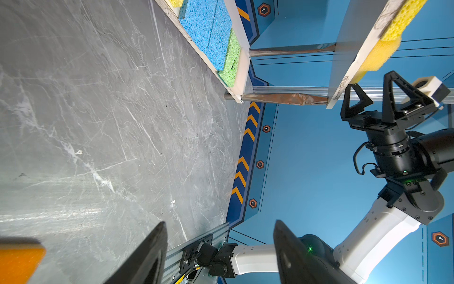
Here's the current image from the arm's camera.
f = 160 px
TCP correction for the yellow sponge at x=388, y=43: right 23.4 cm / up 9.9 cm
the green sponge at x=227, y=74 distance from lens: 40.9 cm
required lateral move for the green sponge at x=227, y=74: right
the yellow sponge at x=388, y=43 distance along gripper axis: 18.7 cm
